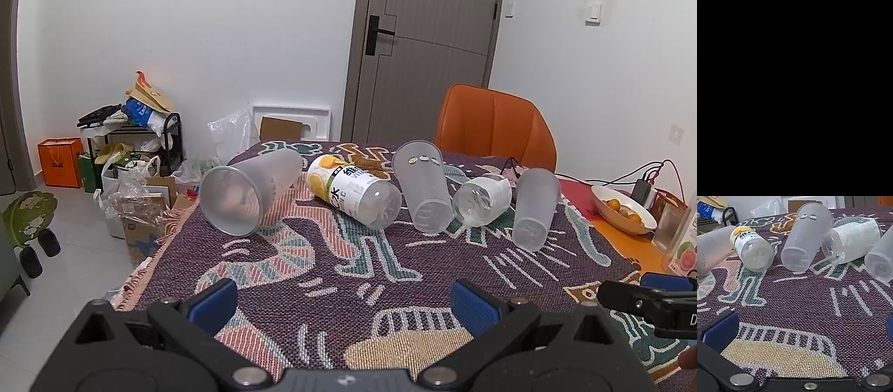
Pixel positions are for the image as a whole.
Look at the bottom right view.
At what distance from the camera does the point at (872,301) appear? Roughly is fine. 31cm
Identify the one closer to the camera: the purple woven cloth seen at (835,301) or the point at (740,249). the purple woven cloth seen at (835,301)
Compared to the point at (857,324), how much farther from the lens is the point at (834,196)? Roughly is fine. 140cm
Estimate the camera's range to the point at (756,296). Roughly is fine. 38cm
How far into the scene is the point at (887,213), counting from the camera? Roughly is fine. 55cm
the camera and the point at (865,362) less than 10cm apart? Yes or no? no
